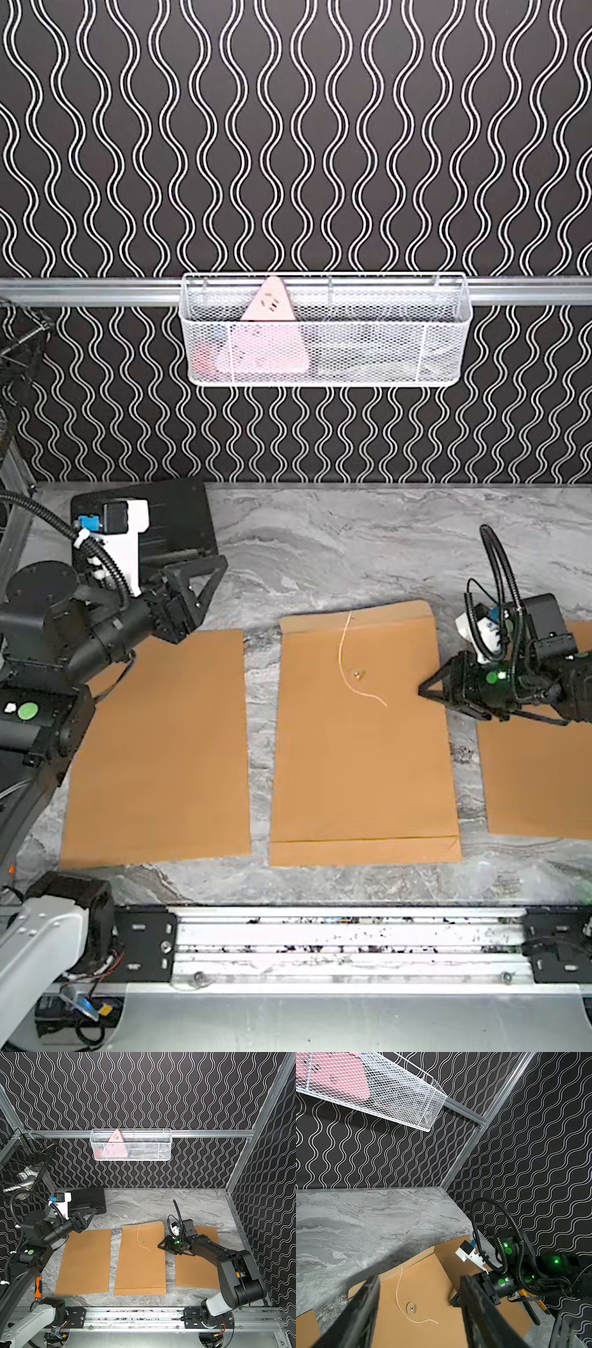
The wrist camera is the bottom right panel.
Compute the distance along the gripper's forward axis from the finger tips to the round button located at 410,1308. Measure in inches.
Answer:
About 7.0 inches.
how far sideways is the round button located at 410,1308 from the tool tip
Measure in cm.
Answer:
Left: 2.5 centimeters.
